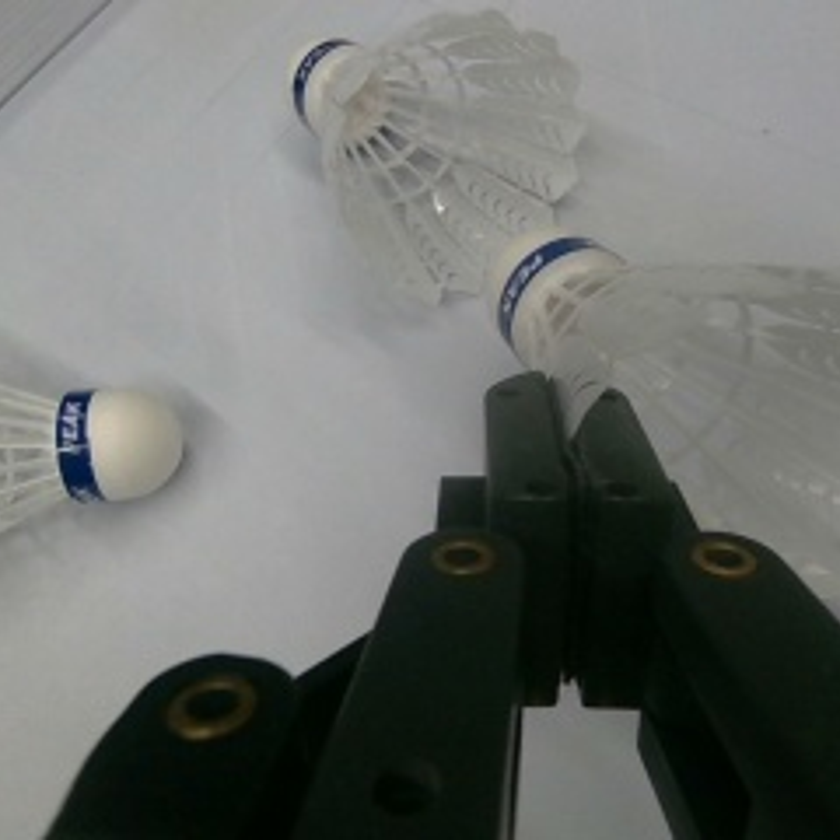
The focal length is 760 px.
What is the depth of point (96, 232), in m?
0.217
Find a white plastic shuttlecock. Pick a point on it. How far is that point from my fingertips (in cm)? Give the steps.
Where the fingertips would meet: pixel (548, 478), depth ≈ 11.2 cm
White plastic shuttlecock: pixel (442, 117), depth ≈ 18.9 cm
Forward = object depth − fingertip depth = 18.9 − 11.2 = 7.7 cm
Right of the fingertips ≈ -2.0 cm
Down from the fingertips ≈ -8.4 cm
Straight-line distance = √(forward² + right² + down²) = √(7.7² + (-2.0)² + (-8.4)²) = 11.6 cm
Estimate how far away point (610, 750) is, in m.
0.145
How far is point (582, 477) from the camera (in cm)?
8.7
